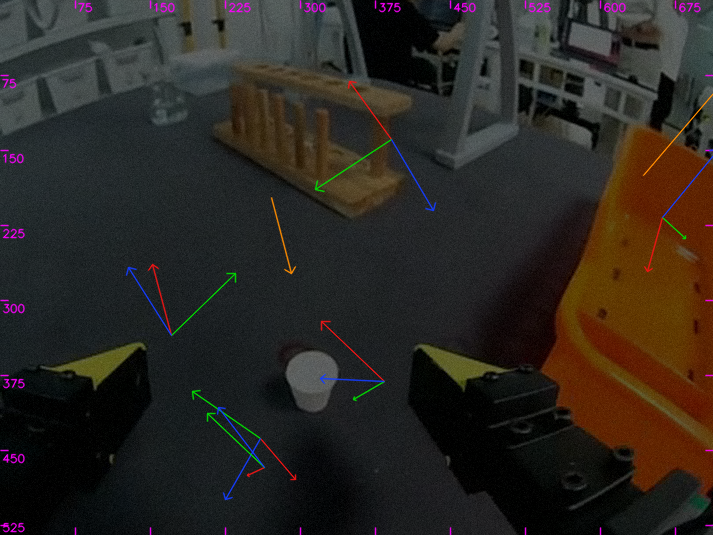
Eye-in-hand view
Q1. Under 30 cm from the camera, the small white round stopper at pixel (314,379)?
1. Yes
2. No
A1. 1. Yes

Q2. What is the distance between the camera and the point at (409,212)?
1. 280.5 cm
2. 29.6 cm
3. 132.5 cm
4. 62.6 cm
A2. 2. 29.6 cm

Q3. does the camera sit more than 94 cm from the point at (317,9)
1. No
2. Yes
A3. 1. No

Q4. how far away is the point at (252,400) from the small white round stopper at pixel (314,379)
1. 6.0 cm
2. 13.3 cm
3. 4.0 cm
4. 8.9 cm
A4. 3. 4.0 cm

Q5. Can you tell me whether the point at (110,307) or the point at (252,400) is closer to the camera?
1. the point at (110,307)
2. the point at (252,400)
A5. 2. the point at (252,400)

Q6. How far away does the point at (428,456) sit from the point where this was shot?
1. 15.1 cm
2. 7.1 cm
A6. 1. 15.1 cm

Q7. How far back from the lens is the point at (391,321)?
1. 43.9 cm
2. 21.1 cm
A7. 2. 21.1 cm

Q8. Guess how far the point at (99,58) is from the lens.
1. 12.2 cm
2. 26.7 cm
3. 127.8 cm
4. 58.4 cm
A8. 3. 127.8 cm

